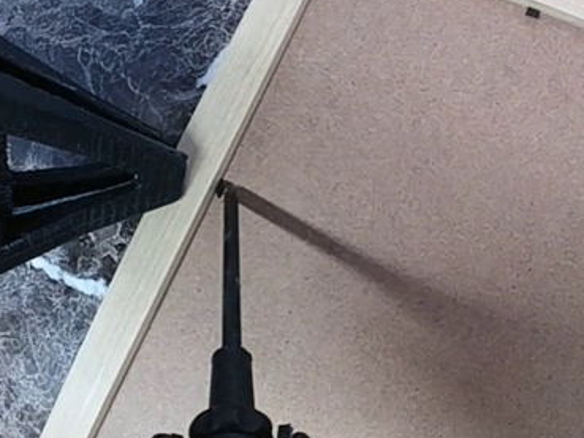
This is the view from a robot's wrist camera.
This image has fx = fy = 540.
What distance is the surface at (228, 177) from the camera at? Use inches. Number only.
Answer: 6.8
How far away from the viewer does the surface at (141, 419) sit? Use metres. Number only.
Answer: 0.170
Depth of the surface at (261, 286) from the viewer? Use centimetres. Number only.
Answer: 16.7
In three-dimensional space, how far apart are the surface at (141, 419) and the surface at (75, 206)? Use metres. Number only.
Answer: 0.075
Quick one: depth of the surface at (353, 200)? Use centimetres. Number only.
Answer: 16.4
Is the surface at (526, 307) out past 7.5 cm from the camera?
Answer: Yes.
